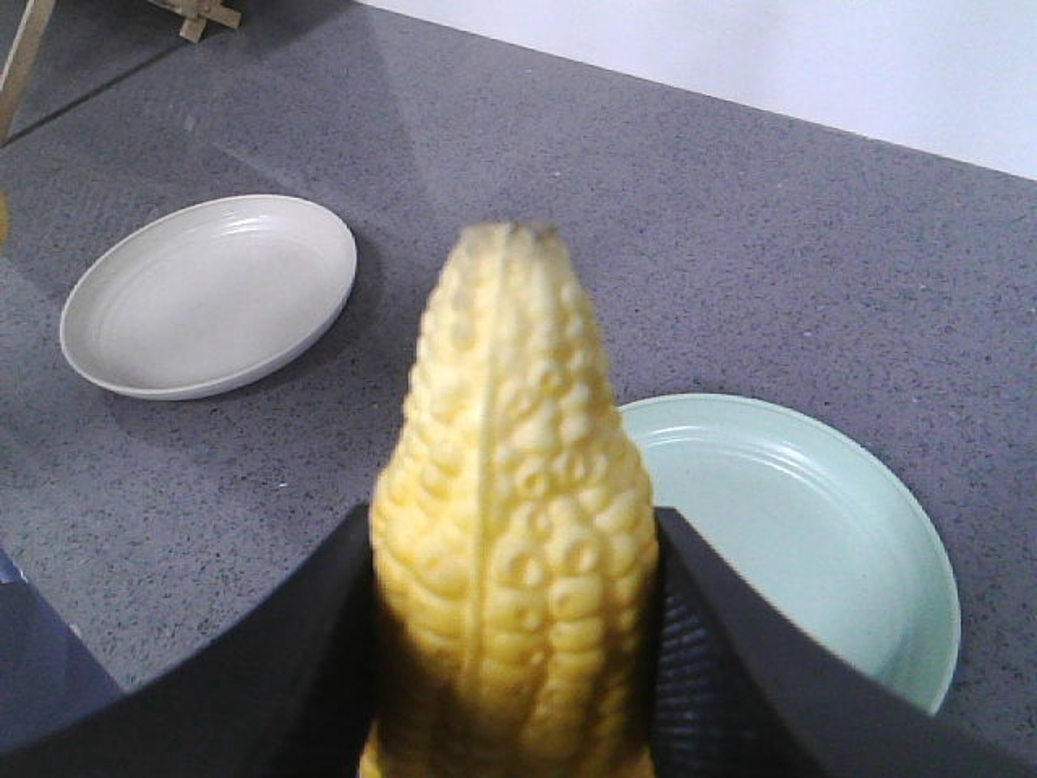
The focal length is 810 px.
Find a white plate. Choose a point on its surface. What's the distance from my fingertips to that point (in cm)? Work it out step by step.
Where the fingertips would meet: pixel (519, 564), depth ≈ 12.0 cm
White plate: pixel (211, 292), depth ≈ 59.2 cm
Ahead = object depth - fingertip depth = 59.2 - 12.0 = 47.2 cm
Right of the fingertips ≈ -22.5 cm
Down from the fingertips ≈ -8.2 cm
Distance = √(ahead² + right² + down²) = √(47.2² + (-22.5)² + (-8.2)²) = 52.9 cm
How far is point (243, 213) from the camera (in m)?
0.647
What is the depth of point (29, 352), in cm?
59.8
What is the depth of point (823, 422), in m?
0.442
